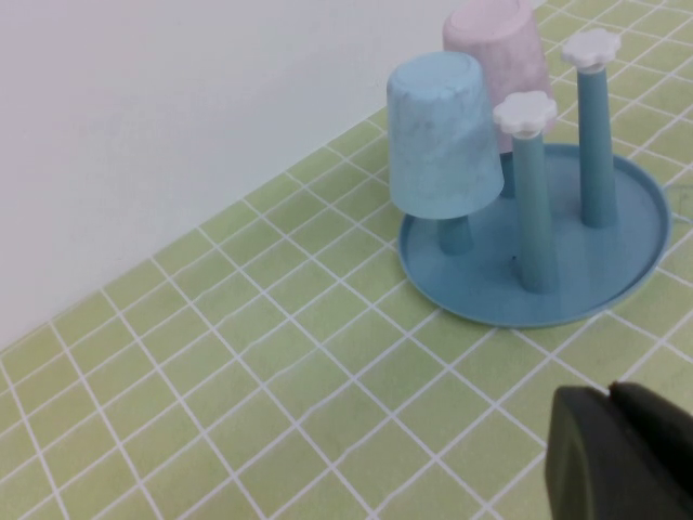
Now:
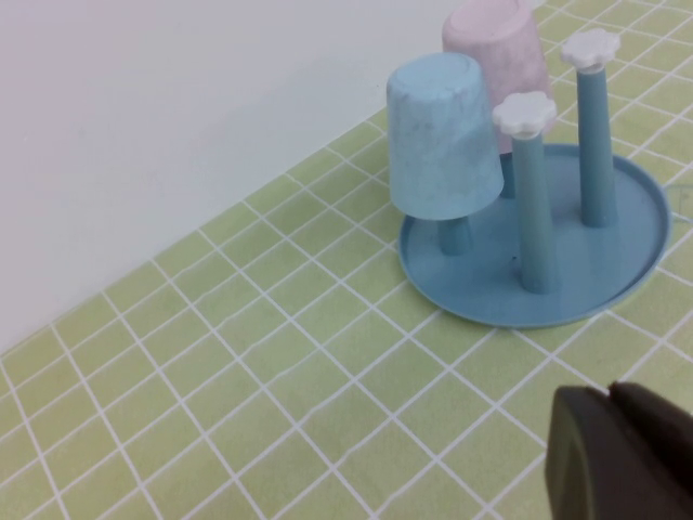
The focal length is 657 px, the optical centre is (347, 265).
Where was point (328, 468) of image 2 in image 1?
[327, 467]
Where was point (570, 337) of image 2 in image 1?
[569, 337]
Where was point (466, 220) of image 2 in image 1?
[465, 219]
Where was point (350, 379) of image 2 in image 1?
[349, 378]
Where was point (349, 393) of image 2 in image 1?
[348, 392]
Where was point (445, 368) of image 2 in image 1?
[445, 367]
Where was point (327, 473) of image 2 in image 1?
[326, 472]
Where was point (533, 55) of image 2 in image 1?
[534, 55]
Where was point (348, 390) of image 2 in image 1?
[347, 389]
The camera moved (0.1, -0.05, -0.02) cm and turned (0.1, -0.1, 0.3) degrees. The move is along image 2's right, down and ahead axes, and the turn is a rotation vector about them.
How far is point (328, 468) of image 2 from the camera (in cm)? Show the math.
Same point in image 1: (327, 467)
Lens distortion: small
Corrected for the turn = (327, 467) rotated by (-0.1, 0.1, -0.3) degrees = (329, 468)
Disparity in x = 329 - 328 = 1 px, too small to triangulate
Estimated depth ≈ 42.8 cm
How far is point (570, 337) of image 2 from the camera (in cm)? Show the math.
Same point in image 1: (569, 337)
Lens distortion: small
Corrected for the turn = (569, 337) rotated by (-0.1, 0.1, -0.3) degrees = (571, 337)
Disparity in x = 571 - 570 = 1 px, too small to triangulate
Estimated depth ≈ 44.3 cm
